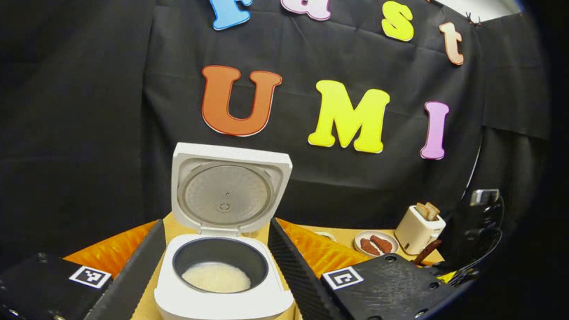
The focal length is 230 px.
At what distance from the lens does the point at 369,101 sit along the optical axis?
861 millimetres

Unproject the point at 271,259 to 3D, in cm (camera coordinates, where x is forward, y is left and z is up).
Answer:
(44.4, 1.4, -24.5)

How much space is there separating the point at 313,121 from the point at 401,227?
62.9 cm

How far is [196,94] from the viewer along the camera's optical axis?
79.6cm

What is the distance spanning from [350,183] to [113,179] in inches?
37.48

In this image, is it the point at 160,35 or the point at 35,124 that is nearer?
the point at 35,124

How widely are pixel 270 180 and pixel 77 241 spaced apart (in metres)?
0.775

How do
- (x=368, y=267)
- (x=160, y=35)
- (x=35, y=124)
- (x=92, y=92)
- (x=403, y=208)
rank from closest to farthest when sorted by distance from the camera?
1. (x=368, y=267)
2. (x=35, y=124)
3. (x=92, y=92)
4. (x=160, y=35)
5. (x=403, y=208)

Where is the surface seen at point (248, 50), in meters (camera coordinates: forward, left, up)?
(0.771, 0.123, 0.486)

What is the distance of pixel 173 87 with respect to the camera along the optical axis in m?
0.757

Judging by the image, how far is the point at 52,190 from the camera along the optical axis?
40.5 centimetres

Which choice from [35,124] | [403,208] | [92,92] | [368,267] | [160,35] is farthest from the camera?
[403,208]

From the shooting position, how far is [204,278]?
17.21 inches

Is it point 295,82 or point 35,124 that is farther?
point 295,82

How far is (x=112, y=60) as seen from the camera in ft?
1.701

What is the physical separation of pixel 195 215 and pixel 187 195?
0.067 meters

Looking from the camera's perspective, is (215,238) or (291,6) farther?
(291,6)

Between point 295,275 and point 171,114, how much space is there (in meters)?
0.863

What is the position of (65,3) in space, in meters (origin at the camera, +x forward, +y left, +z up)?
(0.234, 0.587, 0.491)

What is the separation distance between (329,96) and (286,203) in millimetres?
517

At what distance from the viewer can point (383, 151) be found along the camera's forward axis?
90.7 cm

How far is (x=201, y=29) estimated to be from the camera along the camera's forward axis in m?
0.719

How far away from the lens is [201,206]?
17.47 inches
